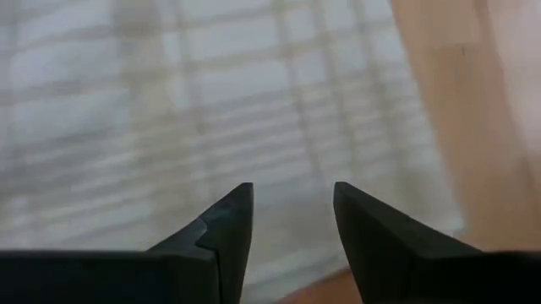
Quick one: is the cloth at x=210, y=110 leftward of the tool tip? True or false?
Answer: True.
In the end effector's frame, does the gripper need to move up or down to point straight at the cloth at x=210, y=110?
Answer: up
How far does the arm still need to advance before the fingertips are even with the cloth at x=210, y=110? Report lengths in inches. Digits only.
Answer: 1.3
